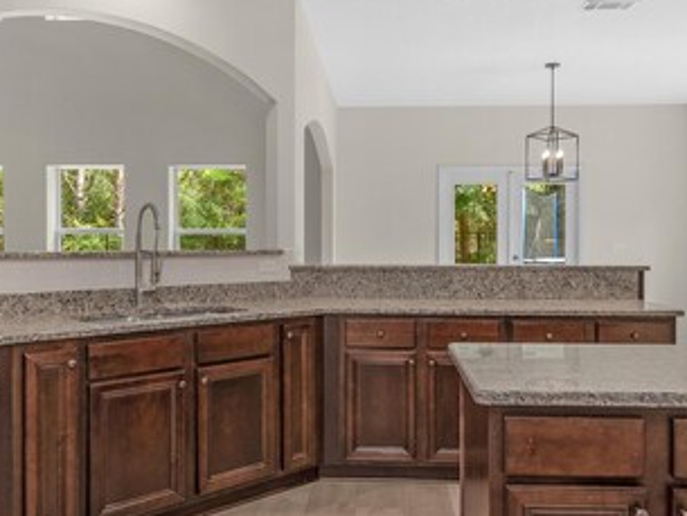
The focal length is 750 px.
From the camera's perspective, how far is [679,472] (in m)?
1.60

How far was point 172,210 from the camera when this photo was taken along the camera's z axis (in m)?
7.21

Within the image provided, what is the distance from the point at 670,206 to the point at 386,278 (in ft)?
15.8

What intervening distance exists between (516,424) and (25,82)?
6681 millimetres

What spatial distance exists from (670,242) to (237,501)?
6092 millimetres

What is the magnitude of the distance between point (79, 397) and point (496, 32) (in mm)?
3928

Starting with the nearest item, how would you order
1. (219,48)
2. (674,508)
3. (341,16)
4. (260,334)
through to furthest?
(674,508) → (260,334) → (219,48) → (341,16)

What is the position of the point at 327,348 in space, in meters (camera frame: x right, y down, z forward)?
(-0.08, 0.44, 3.74)

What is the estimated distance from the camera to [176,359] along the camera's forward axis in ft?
10.2

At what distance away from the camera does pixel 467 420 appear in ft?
6.74

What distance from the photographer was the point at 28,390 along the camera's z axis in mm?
2662

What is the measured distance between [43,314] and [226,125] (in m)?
4.01

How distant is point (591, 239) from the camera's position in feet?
26.1

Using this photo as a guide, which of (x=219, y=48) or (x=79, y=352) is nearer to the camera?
(x=79, y=352)

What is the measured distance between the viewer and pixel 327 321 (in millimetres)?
3730

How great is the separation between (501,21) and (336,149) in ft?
10.7

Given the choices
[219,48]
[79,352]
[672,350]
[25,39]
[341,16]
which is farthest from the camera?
[25,39]

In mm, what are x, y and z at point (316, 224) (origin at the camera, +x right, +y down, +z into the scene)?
(-258, -332, 7359)

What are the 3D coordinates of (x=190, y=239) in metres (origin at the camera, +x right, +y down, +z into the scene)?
(-1.46, -0.18, 7.28)

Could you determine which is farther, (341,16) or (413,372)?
(341,16)

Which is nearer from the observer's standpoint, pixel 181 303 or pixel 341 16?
pixel 181 303

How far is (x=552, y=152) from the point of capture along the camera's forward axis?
6.62m

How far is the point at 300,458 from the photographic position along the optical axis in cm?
365
